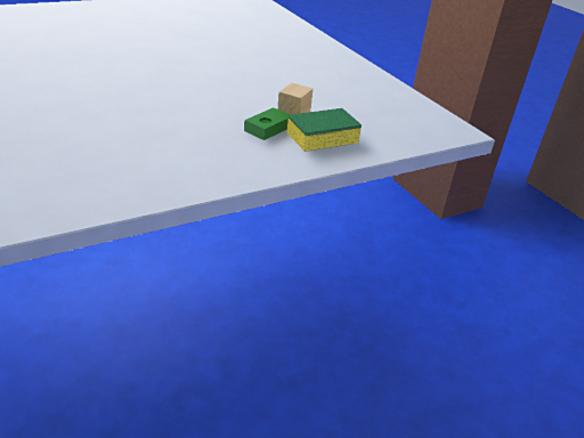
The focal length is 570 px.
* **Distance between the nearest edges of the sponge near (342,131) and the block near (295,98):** 2.6 cm
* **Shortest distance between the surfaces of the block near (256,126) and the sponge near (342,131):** 1.0 cm
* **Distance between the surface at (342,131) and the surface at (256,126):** 14.7 cm
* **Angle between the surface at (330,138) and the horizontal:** 89°
